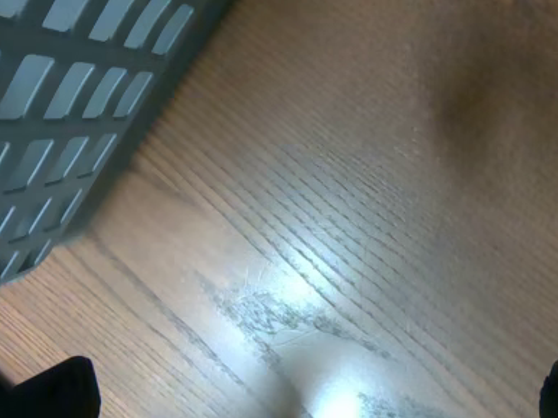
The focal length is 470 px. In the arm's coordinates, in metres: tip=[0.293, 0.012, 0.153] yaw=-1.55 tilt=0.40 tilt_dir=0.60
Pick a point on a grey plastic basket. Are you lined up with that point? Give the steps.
Grey plastic basket: at (22, 55)
Spot straight below the gripper: (384, 244)
Offset right in the picture ≈ -0.103 m
Offset up in the picture ≈ 0.077 m
Picture right, in the arm's axes = (cos(yaw), sin(yaw)) = (cos(-1.55), sin(-1.55)) = (0.021, -1.000)
Picture up, in the arm's axes = (-sin(yaw), cos(yaw)) = (1.000, 0.021)
Move = offset right × picture right + offset up × picture up = -0.103 × (0.021, -1.000) + 0.077 × (1.000, 0.021) = (0.075, 0.105) m
Target = tip + move = (0.293, 0.012) + (0.075, 0.105) = (0.368, 0.117) m
Distance to move = √(0.075² + 0.105²) = 0.129 m
Lined up (within 0.02 m)? 0.129 ≥ 0.02, so no
